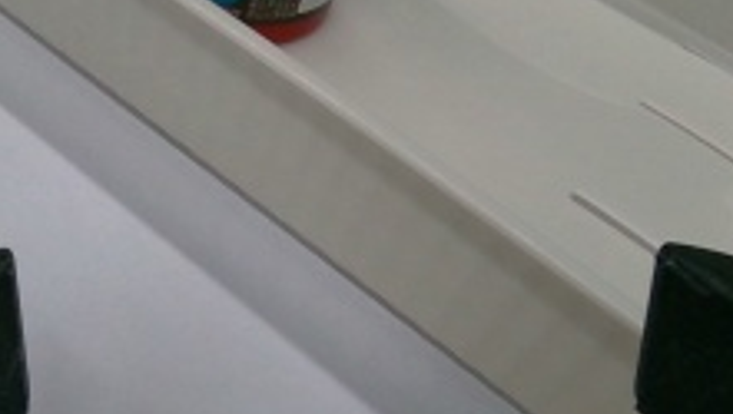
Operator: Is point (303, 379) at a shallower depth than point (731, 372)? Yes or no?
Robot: No.
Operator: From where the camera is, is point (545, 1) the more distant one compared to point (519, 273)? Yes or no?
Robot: Yes.
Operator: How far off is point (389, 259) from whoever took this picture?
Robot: 5.7 in.
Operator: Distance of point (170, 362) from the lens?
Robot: 5.1 in.
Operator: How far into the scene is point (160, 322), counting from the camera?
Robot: 5.3 in.
